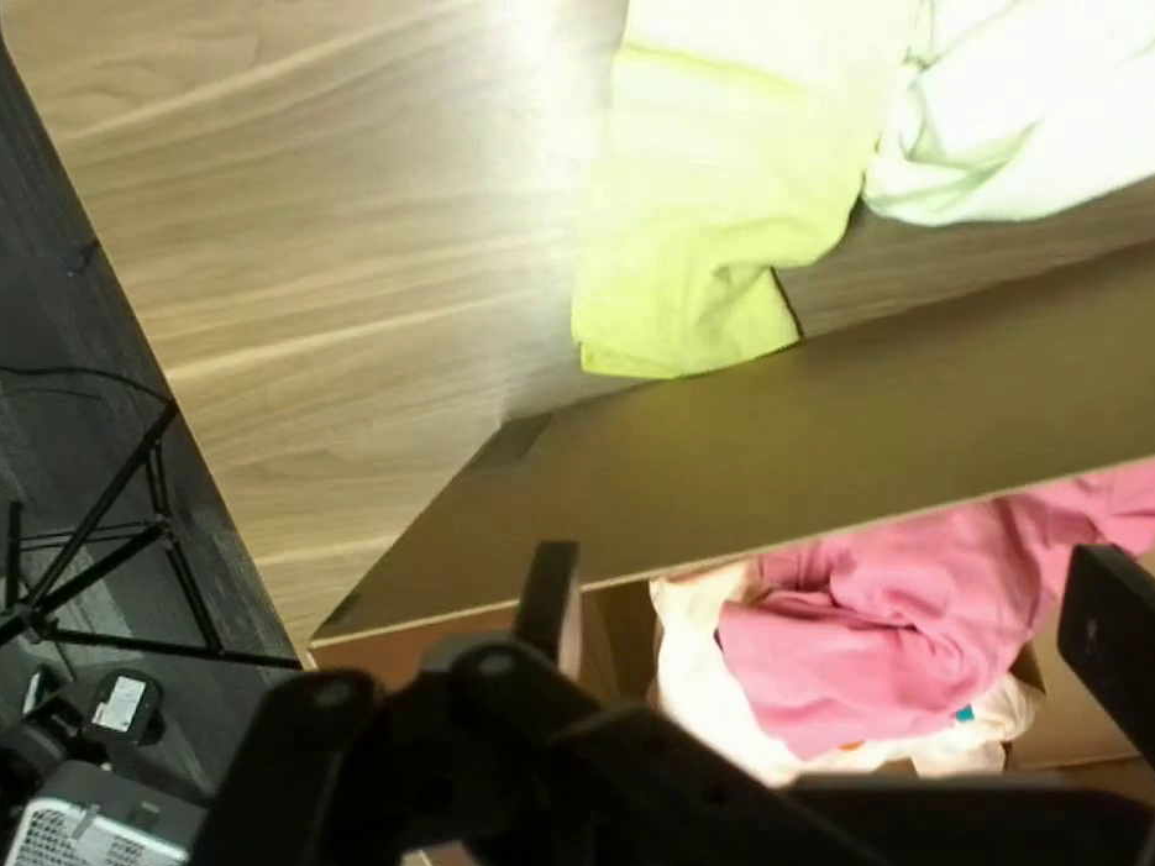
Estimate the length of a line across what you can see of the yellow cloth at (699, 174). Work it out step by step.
Actual size: about 15.5 cm
Endpoints: (598, 154), (851, 206)
Size in the image = sqrt((851 - 598)^2 + (206 - 154)^2) = 258 px
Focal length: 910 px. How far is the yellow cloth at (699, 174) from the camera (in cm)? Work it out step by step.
Depth = focal length * actual size / size in the image = 910 * 15.5 / 258 = 54.7 cm
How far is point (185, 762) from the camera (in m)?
1.987
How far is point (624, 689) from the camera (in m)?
0.715
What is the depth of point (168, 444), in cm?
162.9
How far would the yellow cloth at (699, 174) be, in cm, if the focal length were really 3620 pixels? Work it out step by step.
Depth = focal length * actual size / size in the image = 3620 * 15.5 / 258 = 217.5 cm
